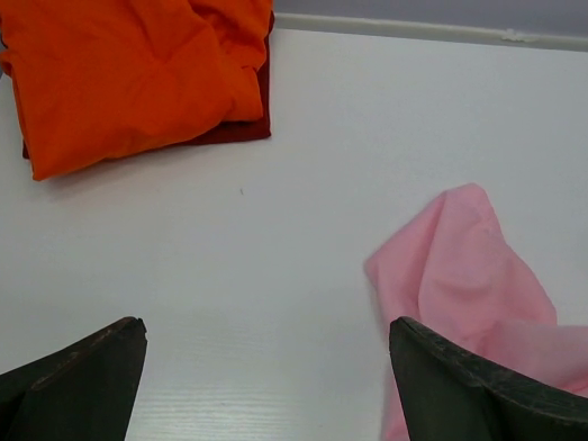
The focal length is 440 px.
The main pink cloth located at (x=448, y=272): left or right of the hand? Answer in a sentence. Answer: To center on the main pink cloth located at (x=448, y=272), the arm must translate right.
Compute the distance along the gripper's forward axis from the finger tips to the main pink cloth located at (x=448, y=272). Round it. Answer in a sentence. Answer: Counting only the direction the gripper points, the main pink cloth located at (x=448, y=272) is ahead of the jaw tips by 17 centimeters.
